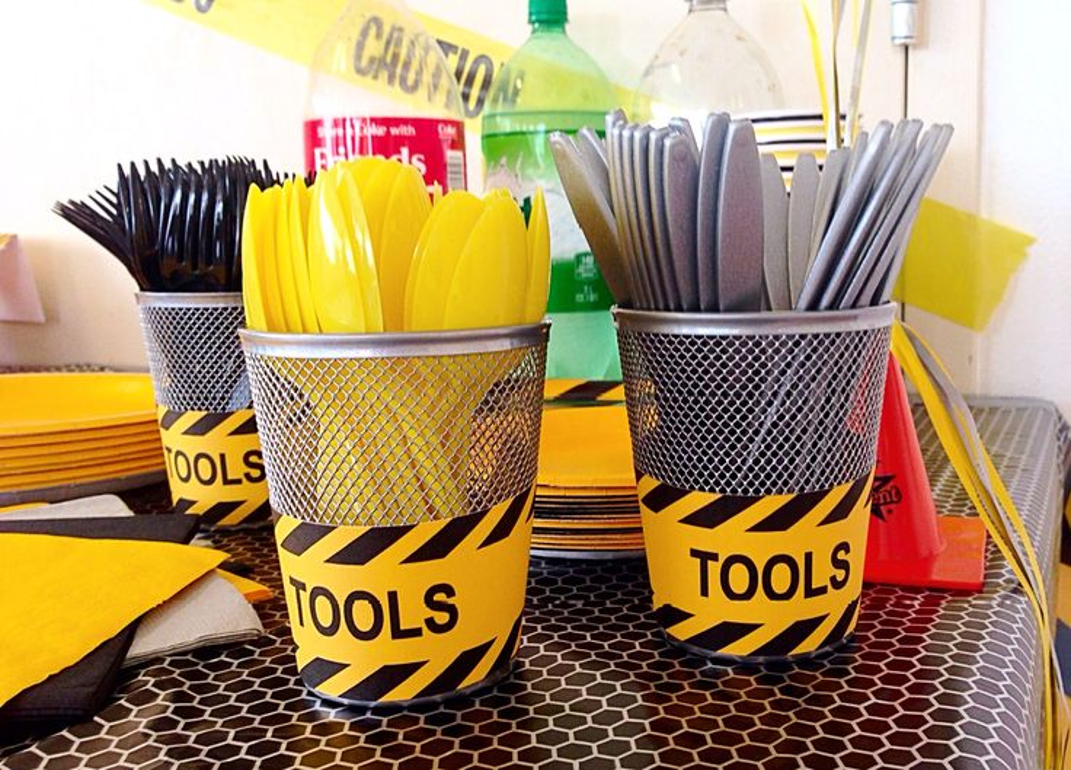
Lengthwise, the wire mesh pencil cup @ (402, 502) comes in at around eleven centimetres.
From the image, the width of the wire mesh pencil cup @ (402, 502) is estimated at eight centimetres.
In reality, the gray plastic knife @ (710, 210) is two centimetres wide.
